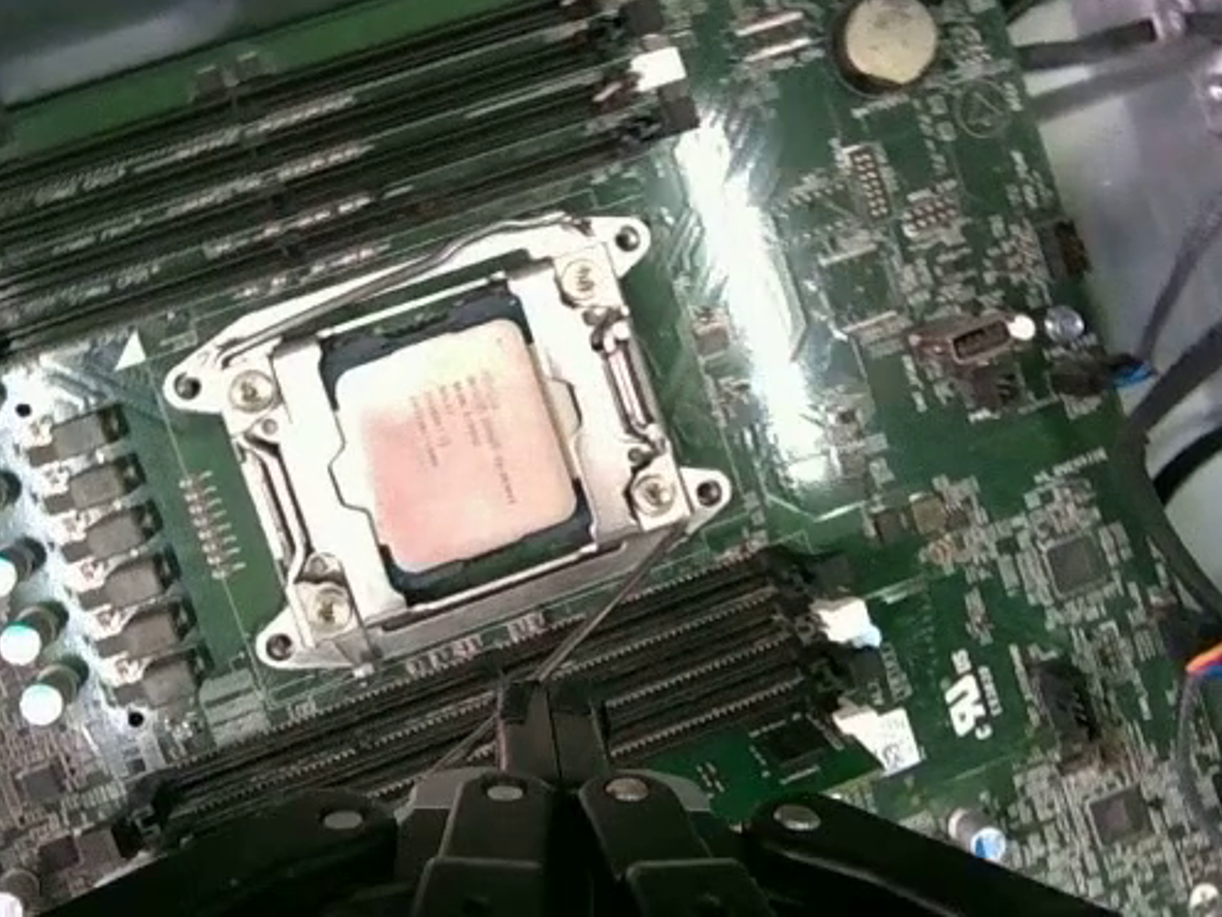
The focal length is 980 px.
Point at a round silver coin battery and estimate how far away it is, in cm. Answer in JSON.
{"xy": [885, 33], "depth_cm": 20.5}
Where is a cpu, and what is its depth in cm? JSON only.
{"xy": [442, 452], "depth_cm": 19.5}
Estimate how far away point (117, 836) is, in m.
0.196
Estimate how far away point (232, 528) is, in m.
0.200
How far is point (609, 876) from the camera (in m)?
0.092
